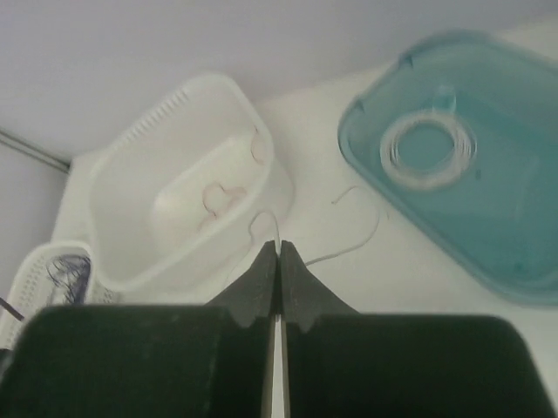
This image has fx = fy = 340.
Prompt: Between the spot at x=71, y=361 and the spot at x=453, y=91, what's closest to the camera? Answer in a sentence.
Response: From the camera's viewpoint, the closer of the spot at x=71, y=361 and the spot at x=453, y=91 is the spot at x=71, y=361.

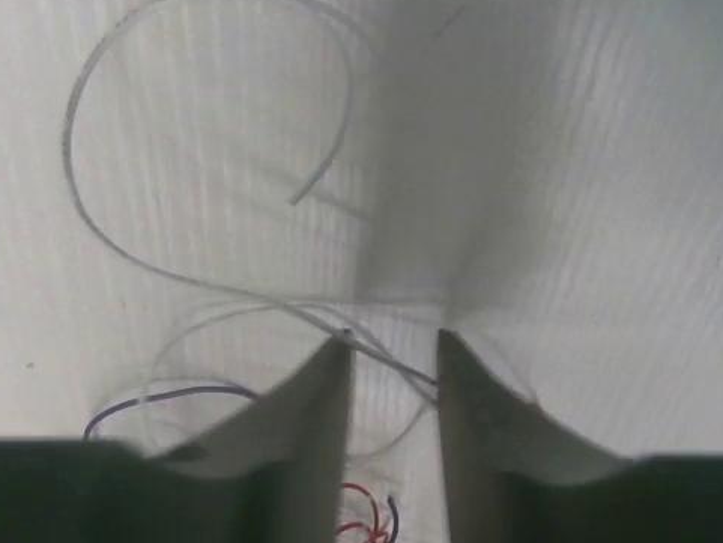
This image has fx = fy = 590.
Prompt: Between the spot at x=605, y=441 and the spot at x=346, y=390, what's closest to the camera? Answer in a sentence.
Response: From the camera's viewpoint, the closer of the spot at x=605, y=441 and the spot at x=346, y=390 is the spot at x=346, y=390.

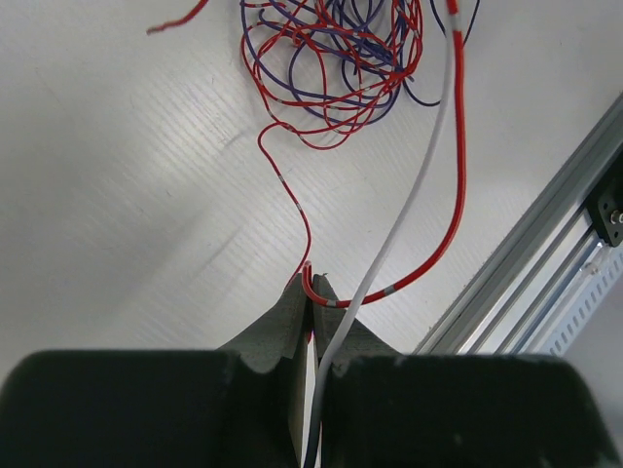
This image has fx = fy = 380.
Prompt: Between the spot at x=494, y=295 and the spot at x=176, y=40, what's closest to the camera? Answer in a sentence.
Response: From the camera's viewpoint, the closer of the spot at x=494, y=295 and the spot at x=176, y=40 is the spot at x=176, y=40.

